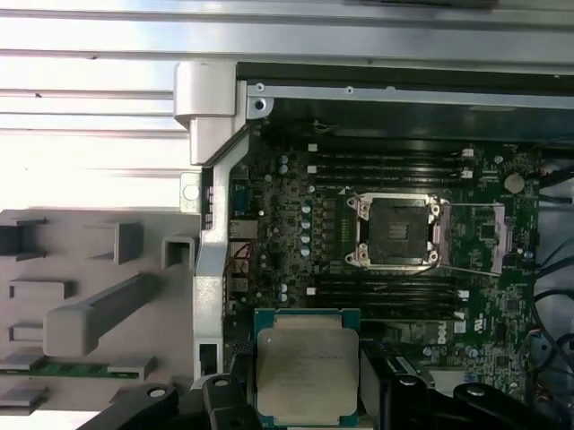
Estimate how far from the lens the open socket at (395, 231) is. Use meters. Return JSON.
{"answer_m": 0.352}

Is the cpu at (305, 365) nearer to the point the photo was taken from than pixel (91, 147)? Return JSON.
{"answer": true}

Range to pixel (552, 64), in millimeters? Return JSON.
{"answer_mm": 374}

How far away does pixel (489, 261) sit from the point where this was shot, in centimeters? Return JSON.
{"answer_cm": 35.7}

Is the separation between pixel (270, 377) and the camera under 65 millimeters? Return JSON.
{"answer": false}

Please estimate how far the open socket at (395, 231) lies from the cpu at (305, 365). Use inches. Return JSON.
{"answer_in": 9.2}

